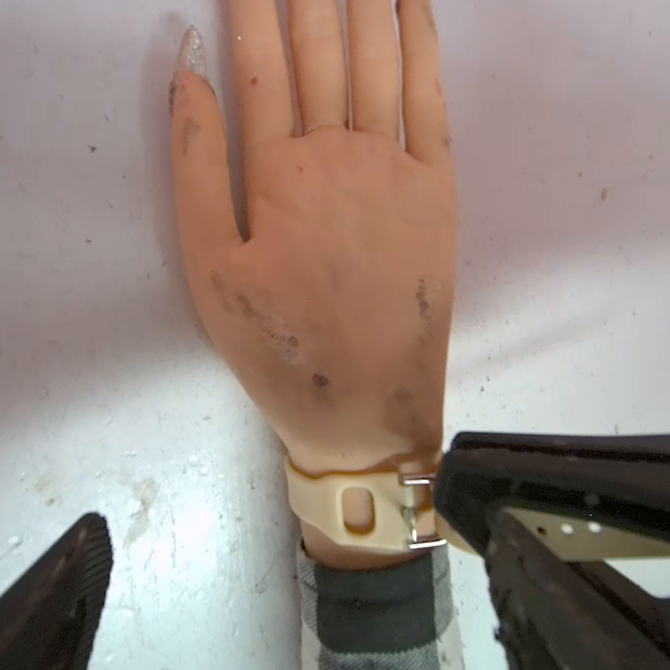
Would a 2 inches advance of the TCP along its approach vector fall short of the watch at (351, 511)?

No

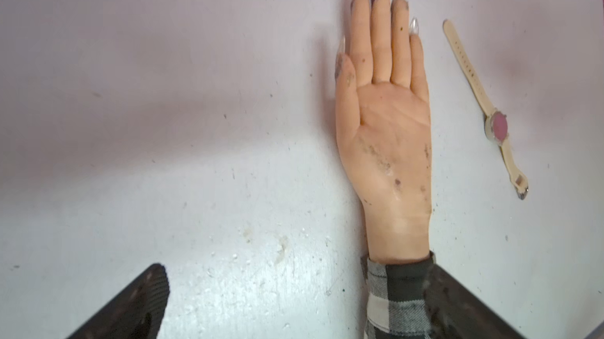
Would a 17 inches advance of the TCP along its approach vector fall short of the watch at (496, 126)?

No

